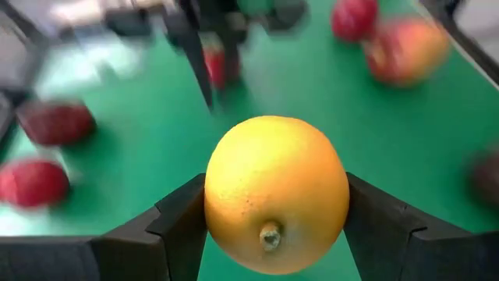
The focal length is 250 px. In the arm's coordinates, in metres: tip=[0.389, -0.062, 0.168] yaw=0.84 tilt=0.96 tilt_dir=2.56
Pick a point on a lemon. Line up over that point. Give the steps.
Lemon: at (276, 193)
Going straight down, the gripper lands at: (274, 187)
Offset right in the picture ≈ 0.003 m
Offset up in the picture ≈ -0.016 m
Picture right, in the arm's axes = (cos(yaw), sin(yaw)) = (cos(0.84), sin(0.84)) = (0.667, 0.745)
Picture up, in the arm's axes = (-sin(yaw), cos(yaw)) = (-0.745, 0.667)
Move = offset right × picture right + offset up × picture up = 0.003 × (0.667, 0.745) + (-0.016) × (-0.745, 0.667) = (0.014, -0.008) m
New position = tip + move = (0.389, -0.062) + (0.014, -0.008) = (0.403, -0.070) m
Length of the move = √(0.014² + (-0.008)²) = 0.016 m
Lined up to begin with (within 0.02 m)? 0.016 < 0.02, so yes
